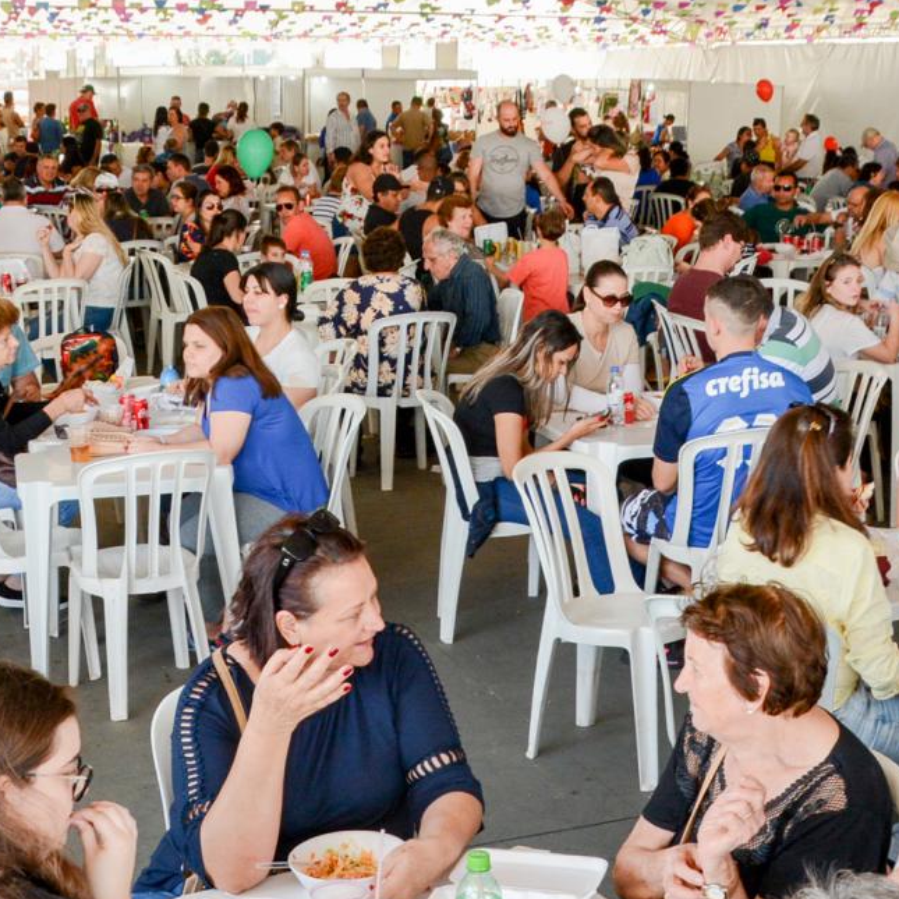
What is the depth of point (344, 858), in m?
2.25
